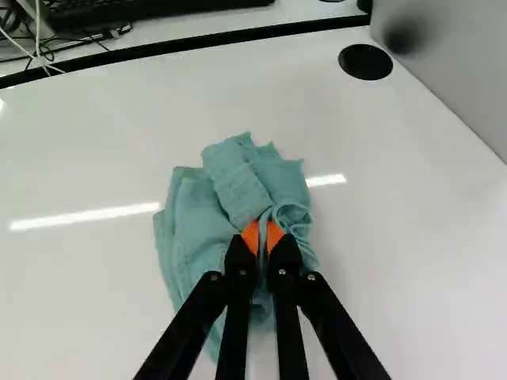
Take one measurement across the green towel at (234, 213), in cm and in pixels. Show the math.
Real span: about 17.5 cm
Edges: (155, 237), (308, 192)
Span in pixels = sqrt((308 - 155)^2 + (237 - 192)^2) = 159 px
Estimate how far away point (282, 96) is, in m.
0.29
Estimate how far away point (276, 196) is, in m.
0.18
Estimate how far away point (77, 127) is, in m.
0.28
